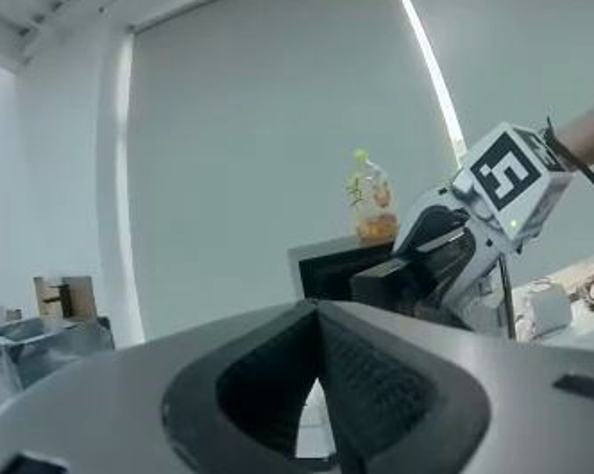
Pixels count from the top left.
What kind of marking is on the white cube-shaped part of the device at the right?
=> A black and white square marker
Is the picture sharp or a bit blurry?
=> A bit blurry
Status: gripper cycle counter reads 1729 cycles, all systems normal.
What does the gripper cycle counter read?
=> 1729 cycles
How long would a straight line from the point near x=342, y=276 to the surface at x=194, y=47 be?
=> 158.0 centimetres.
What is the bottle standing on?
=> The bottle is on top of a dark box-like object with a light grey edge.
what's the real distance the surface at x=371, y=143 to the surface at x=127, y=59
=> 166.6 centimetres.
